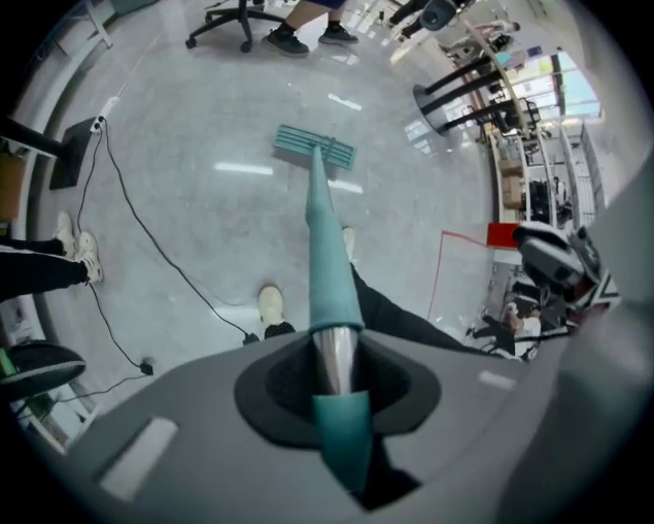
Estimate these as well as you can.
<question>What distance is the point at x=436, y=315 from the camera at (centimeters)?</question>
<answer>approx. 117.6 centimeters</answer>
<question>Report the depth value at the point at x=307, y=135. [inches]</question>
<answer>approx. 19.8 inches</answer>
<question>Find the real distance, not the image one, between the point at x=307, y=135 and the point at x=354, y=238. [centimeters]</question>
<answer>approx. 49.8 centimeters</answer>
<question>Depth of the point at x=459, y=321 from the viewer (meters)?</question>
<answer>approx. 1.474 meters</answer>
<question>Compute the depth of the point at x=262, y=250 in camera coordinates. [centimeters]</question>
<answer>approx. 58.7 centimeters</answer>
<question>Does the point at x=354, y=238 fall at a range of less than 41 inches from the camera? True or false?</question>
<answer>true</answer>
